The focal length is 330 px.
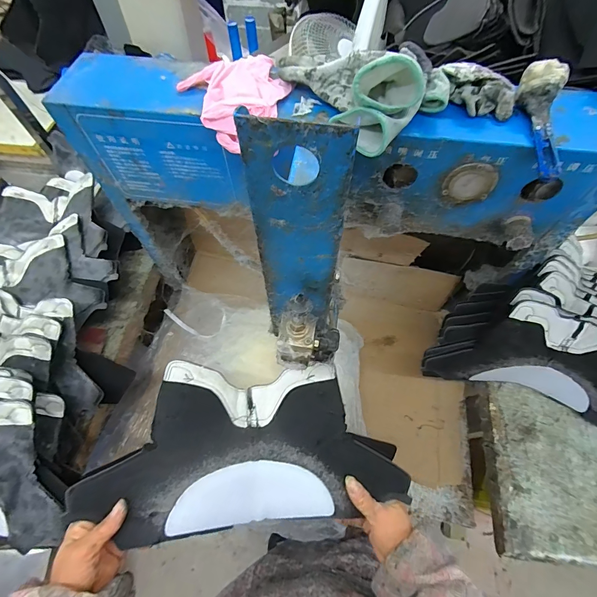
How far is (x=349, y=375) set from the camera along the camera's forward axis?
66.8 cm

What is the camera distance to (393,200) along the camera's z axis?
426mm

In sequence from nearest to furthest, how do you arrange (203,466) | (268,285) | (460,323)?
(268,285) < (203,466) < (460,323)

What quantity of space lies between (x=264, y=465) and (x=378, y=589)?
17.6 centimetres

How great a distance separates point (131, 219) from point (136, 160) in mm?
140

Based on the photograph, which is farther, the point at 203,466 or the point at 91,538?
the point at 203,466

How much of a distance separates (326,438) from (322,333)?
0.17m

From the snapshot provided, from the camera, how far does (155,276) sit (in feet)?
2.29

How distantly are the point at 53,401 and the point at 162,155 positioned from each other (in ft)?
1.32

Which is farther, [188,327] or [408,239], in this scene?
[188,327]

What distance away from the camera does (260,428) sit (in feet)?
1.43

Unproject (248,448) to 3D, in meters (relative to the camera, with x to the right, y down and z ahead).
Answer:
(-0.065, 0.194, 0.423)

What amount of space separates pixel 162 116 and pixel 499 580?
4.764 feet

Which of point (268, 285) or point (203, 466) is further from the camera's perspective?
point (203, 466)

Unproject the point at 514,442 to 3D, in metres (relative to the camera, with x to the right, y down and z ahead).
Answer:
(0.366, 0.245, 0.556)

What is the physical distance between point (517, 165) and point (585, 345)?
0.33 m

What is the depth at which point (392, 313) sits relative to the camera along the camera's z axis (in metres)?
0.75

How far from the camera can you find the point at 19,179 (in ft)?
2.72

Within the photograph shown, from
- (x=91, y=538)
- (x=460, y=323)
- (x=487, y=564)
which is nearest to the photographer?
(x=91, y=538)

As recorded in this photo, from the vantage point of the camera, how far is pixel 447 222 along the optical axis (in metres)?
0.45

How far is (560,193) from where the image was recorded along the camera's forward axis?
1.264ft

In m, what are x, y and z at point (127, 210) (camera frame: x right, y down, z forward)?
(-0.280, -0.144, 0.535)

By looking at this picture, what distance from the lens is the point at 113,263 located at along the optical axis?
58.2cm
